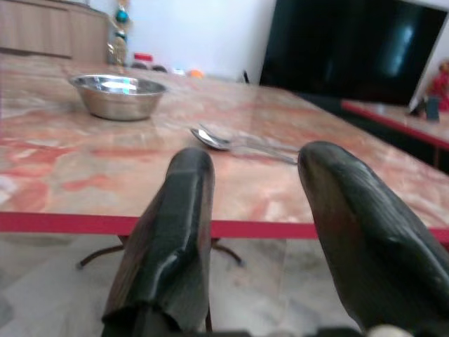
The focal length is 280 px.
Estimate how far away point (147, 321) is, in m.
0.069
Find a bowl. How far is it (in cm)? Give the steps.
Pixel: (113, 97)
Edge pixels: (79, 93), (158, 103)
Span in pixels = √((158 - 79)² + (103 - 93)²) = 80 px
Real span ≈ 11.2 cm
Distance from the camera = focal length × real span / span in pixels = 280 × 11.2 / 80 = 39.2 cm
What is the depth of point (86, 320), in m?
0.888
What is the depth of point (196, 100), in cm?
63.6
